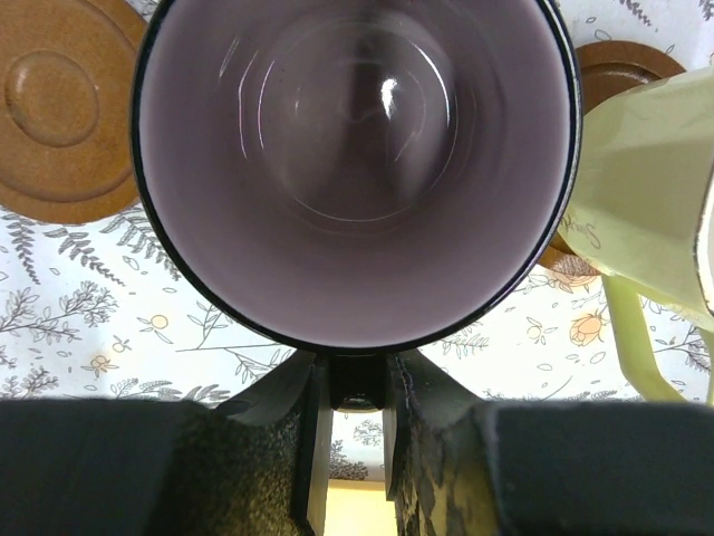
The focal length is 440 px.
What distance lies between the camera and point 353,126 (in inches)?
6.32

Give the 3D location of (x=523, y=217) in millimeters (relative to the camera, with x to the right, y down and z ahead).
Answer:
(36, -12, 96)

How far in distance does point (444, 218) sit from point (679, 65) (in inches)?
6.37

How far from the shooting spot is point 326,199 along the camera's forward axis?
163 mm

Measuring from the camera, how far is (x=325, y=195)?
0.163 meters

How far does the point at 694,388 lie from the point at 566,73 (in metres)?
0.258

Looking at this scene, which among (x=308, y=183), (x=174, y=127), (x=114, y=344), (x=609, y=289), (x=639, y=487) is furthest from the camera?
(x=114, y=344)

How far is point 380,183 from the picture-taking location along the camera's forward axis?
0.162 meters

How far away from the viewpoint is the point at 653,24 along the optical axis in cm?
20.1

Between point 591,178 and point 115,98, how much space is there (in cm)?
20.0

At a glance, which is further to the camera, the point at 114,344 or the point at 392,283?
the point at 114,344

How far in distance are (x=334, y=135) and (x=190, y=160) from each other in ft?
0.230

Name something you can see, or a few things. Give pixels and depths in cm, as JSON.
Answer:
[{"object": "glossy purple-grey mug", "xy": [351, 168], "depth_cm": 16.4}]

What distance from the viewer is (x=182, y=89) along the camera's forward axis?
0.316ft

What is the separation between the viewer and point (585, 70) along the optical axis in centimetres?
19.7

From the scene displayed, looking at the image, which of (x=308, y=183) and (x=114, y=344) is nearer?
(x=308, y=183)

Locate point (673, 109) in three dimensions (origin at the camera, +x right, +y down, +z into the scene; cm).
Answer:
(8.7, -4.6, 12.1)

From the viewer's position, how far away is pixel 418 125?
15.5 cm
